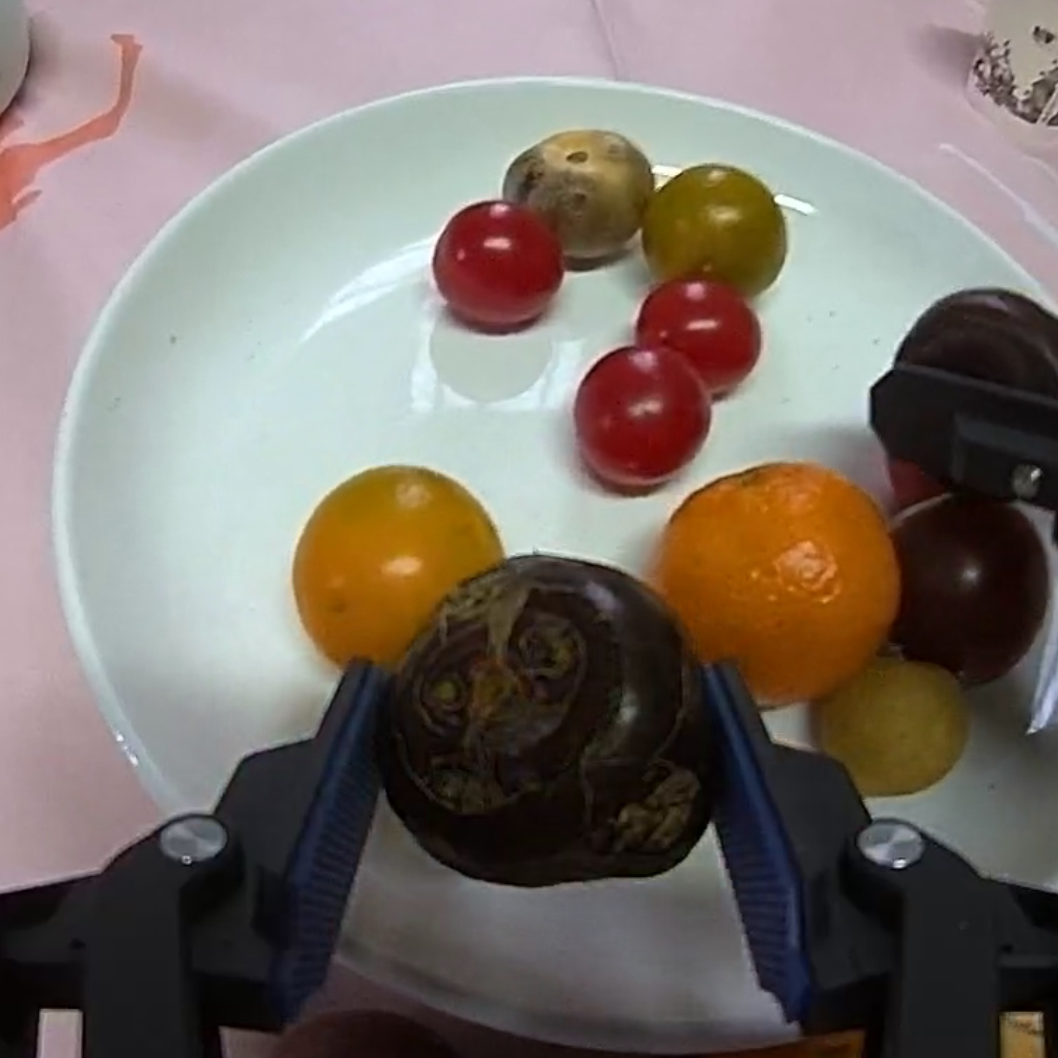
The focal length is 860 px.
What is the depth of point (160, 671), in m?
0.139
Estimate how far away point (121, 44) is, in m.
0.288
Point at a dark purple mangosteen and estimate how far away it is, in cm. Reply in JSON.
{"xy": [540, 733], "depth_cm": 9.9}
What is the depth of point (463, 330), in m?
0.218
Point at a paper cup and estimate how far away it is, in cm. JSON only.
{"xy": [1050, 31], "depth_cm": 29.6}
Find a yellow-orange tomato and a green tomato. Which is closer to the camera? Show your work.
Yellow-orange tomato: at (391, 558), depth ≈ 14.2 cm
Green tomato: at (711, 229), depth ≈ 20.9 cm
Depths: 14.2 < 20.9
Closer: yellow-orange tomato
